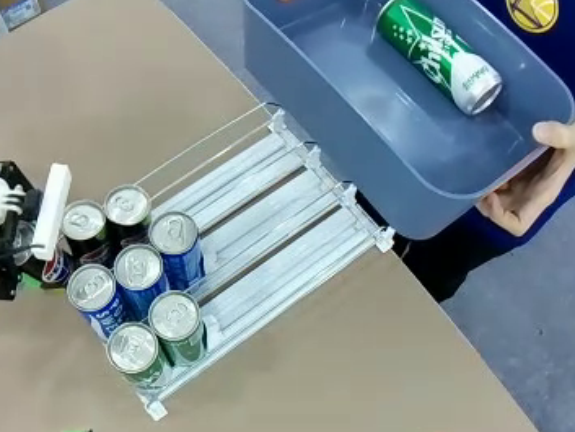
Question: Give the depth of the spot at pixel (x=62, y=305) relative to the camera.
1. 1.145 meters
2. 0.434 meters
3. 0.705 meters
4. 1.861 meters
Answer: 3

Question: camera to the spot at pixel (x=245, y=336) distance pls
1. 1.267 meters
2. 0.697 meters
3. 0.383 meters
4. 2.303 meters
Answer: 2

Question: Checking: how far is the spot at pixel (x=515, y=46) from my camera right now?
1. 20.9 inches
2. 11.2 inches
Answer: 1

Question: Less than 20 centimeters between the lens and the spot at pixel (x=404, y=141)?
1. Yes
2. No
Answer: 2

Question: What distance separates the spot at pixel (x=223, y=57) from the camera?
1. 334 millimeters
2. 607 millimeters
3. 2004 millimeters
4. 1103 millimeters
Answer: 3

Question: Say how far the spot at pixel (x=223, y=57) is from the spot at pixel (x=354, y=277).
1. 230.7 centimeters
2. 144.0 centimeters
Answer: 2

